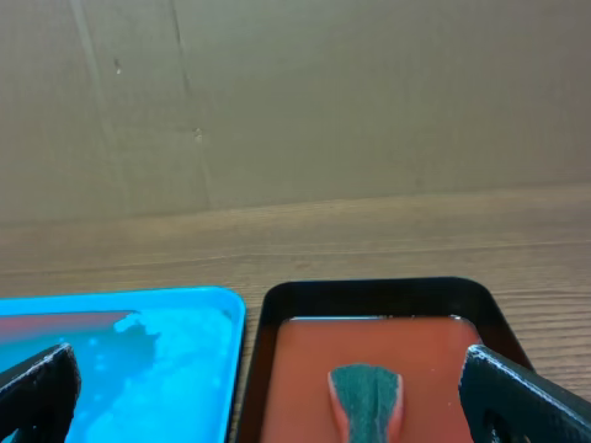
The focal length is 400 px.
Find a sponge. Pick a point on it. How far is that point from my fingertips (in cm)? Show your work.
Where the fingertips would meet: at (266, 366), depth ~ 9.5 cm
Sponge: at (365, 387), depth ~ 27.0 cm
Ahead = object depth - fingertip depth = 27.0 - 9.5 = 17.5 cm
Right of the fingertips ~ 6.6 cm
Down from the fingertips ~ 7.8 cm
Straight-line distance = sqrt(ahead**2 + right**2 + down**2) = sqrt(17.5**2 + 6.6**2 + 7.8**2) = 20.3 cm
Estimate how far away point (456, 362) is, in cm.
31.0
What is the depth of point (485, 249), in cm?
45.6
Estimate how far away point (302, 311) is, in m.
0.375
